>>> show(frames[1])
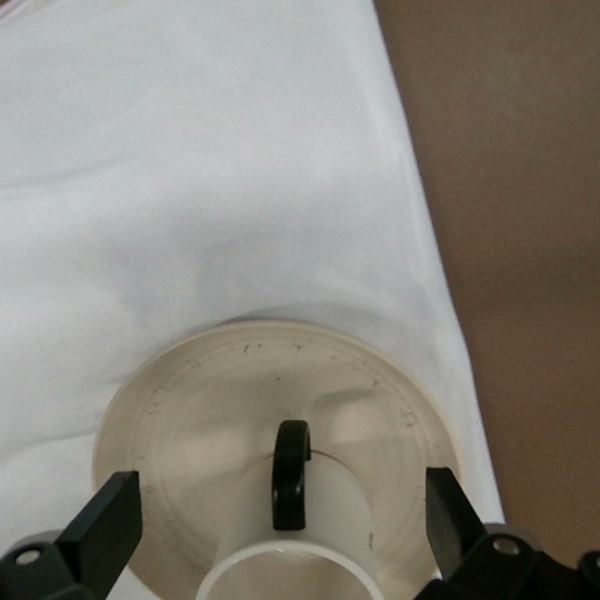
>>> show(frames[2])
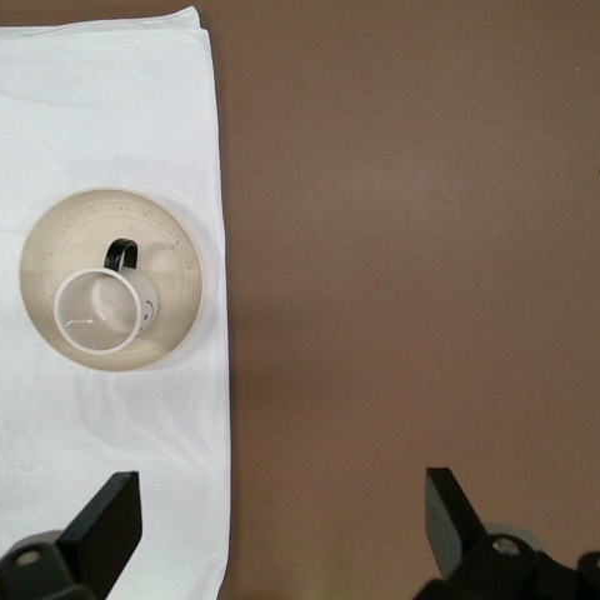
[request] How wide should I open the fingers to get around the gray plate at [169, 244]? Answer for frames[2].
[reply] 22.8 cm
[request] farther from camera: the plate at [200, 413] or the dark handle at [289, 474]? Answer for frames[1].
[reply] the plate
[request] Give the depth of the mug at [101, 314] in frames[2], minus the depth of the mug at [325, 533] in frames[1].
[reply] 37.6 cm
